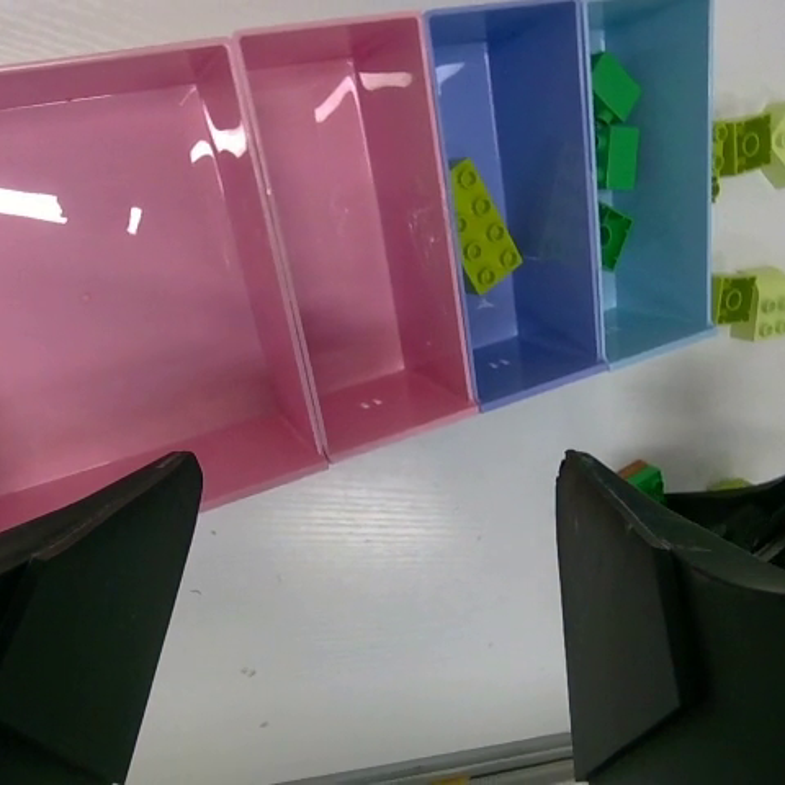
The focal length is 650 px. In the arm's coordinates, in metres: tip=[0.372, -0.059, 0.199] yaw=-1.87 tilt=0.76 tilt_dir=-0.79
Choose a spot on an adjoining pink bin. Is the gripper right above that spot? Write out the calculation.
Adjoining pink bin: at (340, 105)
Going straight down, the gripper lands at: (216, 353)
Offset right in the image ≈ 0.063 m
Offset up in the image ≈ 0.117 m
Image right, in the arm's axes = (cos(yaw), sin(yaw)) = (cos(-1.87), sin(-1.87)) = (-0.295, -0.956)
Image up, in the arm's axes = (-sin(yaw), cos(yaw)) = (0.956, -0.295)
Move = offset right * image right + offset up * image up = 0.063 * (-0.295, -0.956) + 0.117 * (0.956, -0.295) = (0.093, -0.095) m
Goal = tip + move = (0.372, -0.059) + (0.093, -0.095) = (0.465, -0.154) m
Length of the move = sqrt(0.093^2 + (-0.095)^2) = 0.133 m
Lined up (within 0.02 m)? 0.133 >= 0.02, so no
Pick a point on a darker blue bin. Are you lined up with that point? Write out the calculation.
Darker blue bin: at (512, 82)
Going straight down, the gripper lands at: (216, 353)
Offset right in the image ≈ 0.147 m
Offset up in the image ≈ 0.130 m
Image right, in the arm's axes = (cos(yaw), sin(yaw)) = (cos(-1.87), sin(-1.87)) = (-0.295, -0.956)
Image up, in the arm's axes = (-sin(yaw), cos(yaw)) = (0.956, -0.295)
Move = offset right * image right + offset up * image up = 0.147 * (-0.295, -0.956) + 0.130 * (0.956, -0.295) = (0.081, -0.179) m
Goal = tip + move = (0.372, -0.059) + (0.081, -0.179) = (0.453, -0.238) m
Length of the move = sqrt(0.081^2 + (-0.179)^2) = 0.196 m
Lined up (within 0.02 m)? 0.196 >= 0.02, so no
